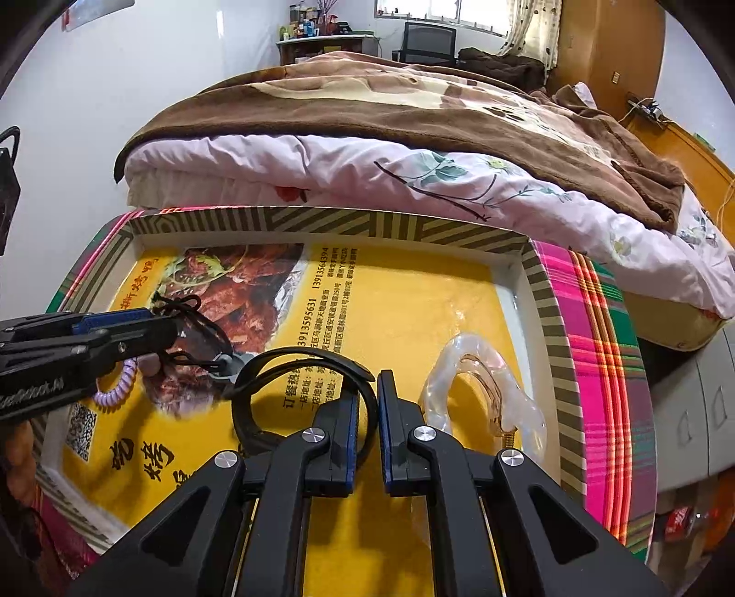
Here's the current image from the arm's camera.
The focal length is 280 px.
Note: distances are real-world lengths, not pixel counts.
Straight-line distance, the point at (142, 442) to the point at (296, 224): 172 mm.
Relative to the camera, the point at (325, 389) sits at a depth of 137 mm.
From the camera's viewpoint, the farther of the point at (142, 442) and the point at (296, 224) is the point at (296, 224).
Measured in 3D, the distance from the point at (325, 389) to the point at (140, 359) is 114 mm.
The estimated depth of the point at (212, 310) from the camera is 162 mm.
From the camera's viewpoint, the farther of the point at (345, 137) and the point at (140, 359) is the point at (345, 137).
The picture puts the point at (404, 235) at a depth of 180 mm.
